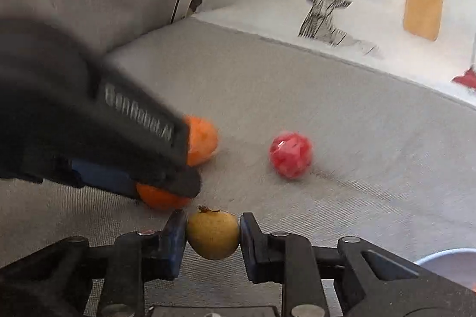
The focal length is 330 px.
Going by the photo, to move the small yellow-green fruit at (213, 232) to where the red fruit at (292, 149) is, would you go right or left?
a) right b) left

a

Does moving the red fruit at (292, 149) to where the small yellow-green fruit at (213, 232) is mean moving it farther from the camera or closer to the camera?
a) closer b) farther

a

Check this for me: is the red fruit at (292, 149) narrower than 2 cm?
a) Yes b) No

b

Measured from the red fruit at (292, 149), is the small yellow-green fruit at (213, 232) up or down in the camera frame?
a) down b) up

a

